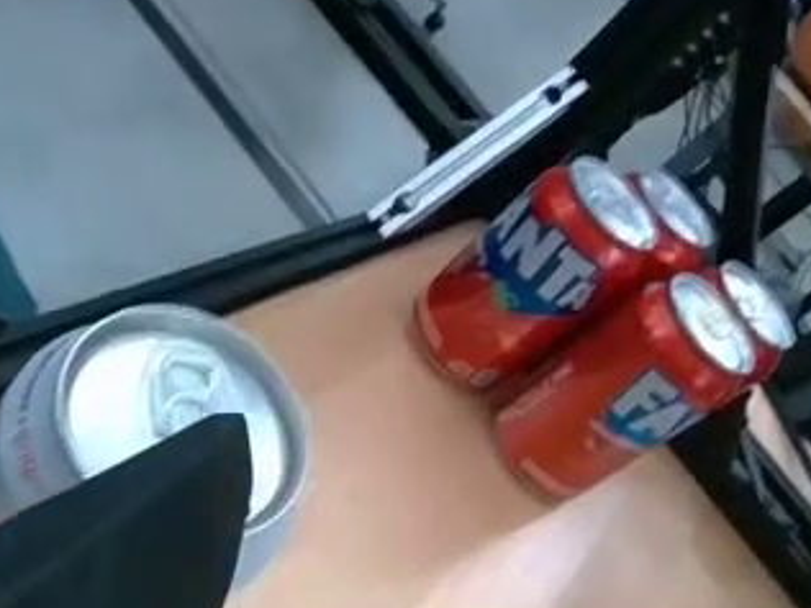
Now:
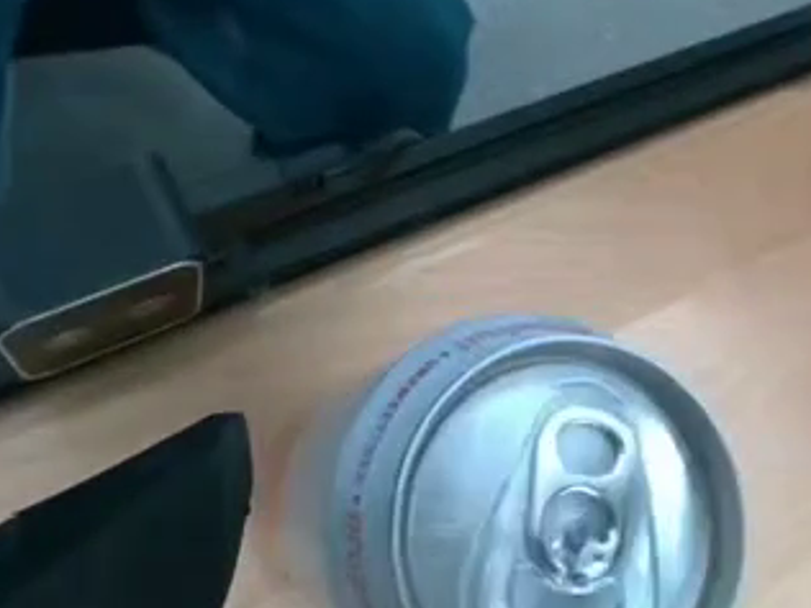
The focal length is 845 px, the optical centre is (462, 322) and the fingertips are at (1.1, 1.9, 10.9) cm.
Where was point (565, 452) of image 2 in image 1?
[172, 378]
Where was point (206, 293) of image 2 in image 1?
out of view
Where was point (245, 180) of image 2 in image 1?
out of view
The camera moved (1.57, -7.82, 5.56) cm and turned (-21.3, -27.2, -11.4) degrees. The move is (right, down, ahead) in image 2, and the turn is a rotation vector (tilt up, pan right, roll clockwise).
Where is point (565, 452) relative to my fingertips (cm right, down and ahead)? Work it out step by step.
In image 1: (172, 378)
Lens distortion: small
With the camera's turn undone = (172, 378) rotated by (21.3, 27.2, 11.4) degrees = (610, 37)
Shift in y = 37 - 452 = -415 px
Pixels from centre = 37 - 322 = -285 px
Depth = (focal length * move down - pixels from centre * move ahead) / shift = (845 * (-7.82) - (-285) * 5.56) / (-415) = (-6607.9 - (-1584.6)) / (-415) = -5023.3 / (-415) = 12.1 cm
Right of the camera = (x - centre x) * depth / focal length = (565 - 462) * 12.1 / 845 = 1.5 cm
Down from the camera = (y - centre y) * depth / focal length = (452 - 322) * 12.1 / 845 = 1.9 cm
Offset = (right, down, depth) - fingertips = (1.5, 1.9, 12.1) - (1.1, 1.9, 10.9) = (0.4, 0.0, 1.2) cm
Between the fingers? maybe
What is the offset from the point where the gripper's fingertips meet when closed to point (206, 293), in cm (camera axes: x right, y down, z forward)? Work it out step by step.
In image 1: out of view, so can't triangulate
Depth by eye ~ 21.9 cm
Right of the camera = (x - centre x) * depth / focal length = (206 - 462) * 21.9 / 845 = -6.6 cm
Down from the camera = (y - centre y) * depth / focal length = (293 - 322) * 21.9 / 845 = -0.8 cm
Offset = (right, down, depth) - fingertips = (-6.6, -0.8, 21.9) - (1.1, 1.9, 10.9) = (-7.7, -2.7, 11.0) cm
Between the fingers? no
